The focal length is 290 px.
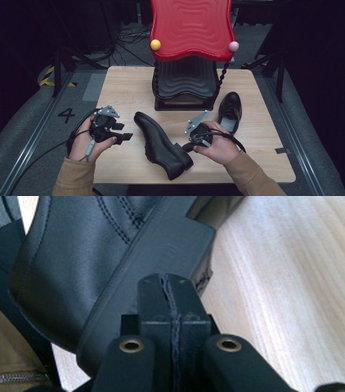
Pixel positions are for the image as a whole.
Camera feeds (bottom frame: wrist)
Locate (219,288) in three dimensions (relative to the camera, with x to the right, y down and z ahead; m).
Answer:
(0.031, -0.004, 0.202)

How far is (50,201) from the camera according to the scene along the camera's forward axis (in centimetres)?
13.5

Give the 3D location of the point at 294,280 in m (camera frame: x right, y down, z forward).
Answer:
(0.080, -0.009, 0.200)

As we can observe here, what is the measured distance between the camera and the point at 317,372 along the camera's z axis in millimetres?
190

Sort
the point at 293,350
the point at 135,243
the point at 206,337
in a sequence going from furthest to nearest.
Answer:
the point at 293,350
the point at 135,243
the point at 206,337

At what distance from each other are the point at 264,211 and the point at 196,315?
15.7 cm

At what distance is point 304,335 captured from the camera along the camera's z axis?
0.194 meters

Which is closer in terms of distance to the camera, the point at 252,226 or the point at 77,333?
the point at 77,333

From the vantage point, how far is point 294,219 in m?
0.208

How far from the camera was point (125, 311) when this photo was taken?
102 millimetres

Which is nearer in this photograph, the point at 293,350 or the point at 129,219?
the point at 129,219

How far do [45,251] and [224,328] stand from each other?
0.401 ft

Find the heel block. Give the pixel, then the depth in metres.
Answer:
(170, 251), 0.109 metres

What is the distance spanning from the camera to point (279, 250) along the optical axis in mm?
205

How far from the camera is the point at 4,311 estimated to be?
0.283 metres

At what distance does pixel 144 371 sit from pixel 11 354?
23.7cm

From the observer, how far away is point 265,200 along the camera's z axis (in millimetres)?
211

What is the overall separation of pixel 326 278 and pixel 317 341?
4.2cm
